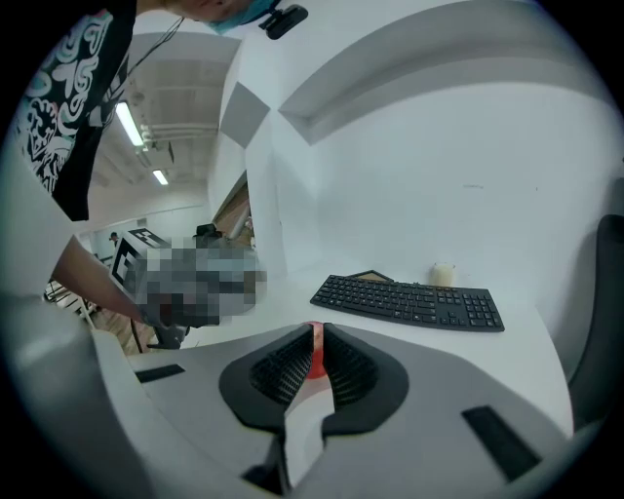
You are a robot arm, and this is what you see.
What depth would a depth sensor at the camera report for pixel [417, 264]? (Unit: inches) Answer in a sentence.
The depth is 15.8 in.
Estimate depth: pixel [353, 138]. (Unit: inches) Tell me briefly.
Approximately 18.1 in.
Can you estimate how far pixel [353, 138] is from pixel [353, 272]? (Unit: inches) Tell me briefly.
Around 20.0 in.
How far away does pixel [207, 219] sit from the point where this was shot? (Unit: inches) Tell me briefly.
191.4 in or so.
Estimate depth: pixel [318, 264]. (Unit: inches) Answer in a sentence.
I'd estimate 27.0 in.
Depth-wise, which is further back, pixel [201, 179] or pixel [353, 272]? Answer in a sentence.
Pixel [201, 179] is deeper.
